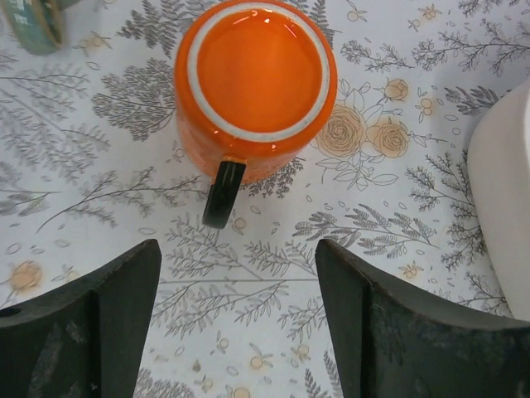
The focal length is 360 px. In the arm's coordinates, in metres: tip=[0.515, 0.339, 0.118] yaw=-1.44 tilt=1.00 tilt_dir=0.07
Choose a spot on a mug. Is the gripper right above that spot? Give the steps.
Mug: at (257, 80)
Spot straight below the gripper: (225, 246)
Error right in the image ≈ 0.010 m
Error up in the image ≈ 0.079 m
Image right, in the arm's axes = (cos(yaw), sin(yaw)) = (cos(-1.44), sin(-1.44)) = (0.130, -0.991)
Image up, in the arm's axes = (-sin(yaw), cos(yaw)) = (0.991, 0.130)
Move = error right × image right + error up × image up = 0.010 × (0.130, -0.991) + 0.079 × (0.991, 0.130) = (0.080, 0.000) m
Target = tip + move = (0.515, 0.339) + (0.080, 0.000) = (0.595, 0.339) m
Length of the move = √(0.080² + 0.000²) = 0.080 m
Lined up (within 0.02 m)? 0.080 ≥ 0.02, so no
